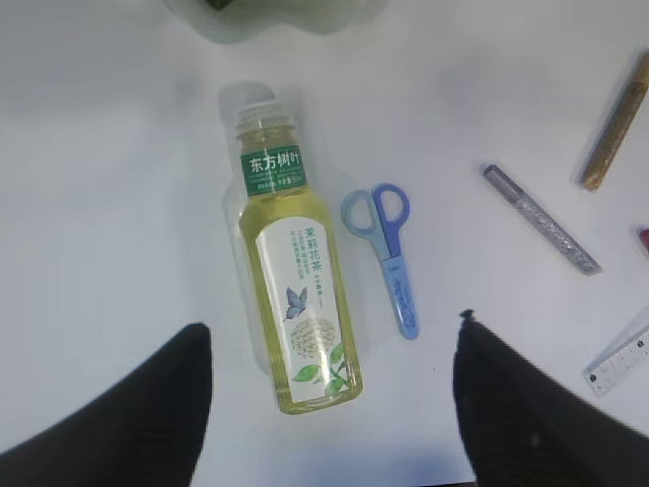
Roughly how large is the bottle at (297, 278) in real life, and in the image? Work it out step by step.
Real span ≈ 19.9 cm
Edge pixels: (259, 103), (325, 405)
Apparent span = √((325 − 259)² + (405 − 103)²) = 309 px
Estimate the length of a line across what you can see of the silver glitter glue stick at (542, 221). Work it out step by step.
Real span ≈ 13.0 cm
Edge pixels: (486, 168), (596, 273)
Apparent span = √((596 − 486)² + (273 − 168)²) = 152 px
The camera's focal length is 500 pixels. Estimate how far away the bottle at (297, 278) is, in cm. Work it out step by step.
Depth = focal length × real span / apparent span = 500 × 19.9 / 309 = 32.2 cm
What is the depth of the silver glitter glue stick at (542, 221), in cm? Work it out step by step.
Depth = focal length × real span / apparent span = 500 × 13.0 / 152 = 42.8 cm
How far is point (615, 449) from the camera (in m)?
0.069
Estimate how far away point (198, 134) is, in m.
0.358
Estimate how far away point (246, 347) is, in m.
0.374
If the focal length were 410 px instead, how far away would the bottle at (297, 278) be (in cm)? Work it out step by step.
Depth = focal length × real span / apparent span = 410 × 19.9 / 309 = 26.4 cm
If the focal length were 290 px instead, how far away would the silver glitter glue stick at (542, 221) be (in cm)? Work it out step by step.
Depth = focal length × real span / apparent span = 290 × 13.0 / 152 = 24.8 cm
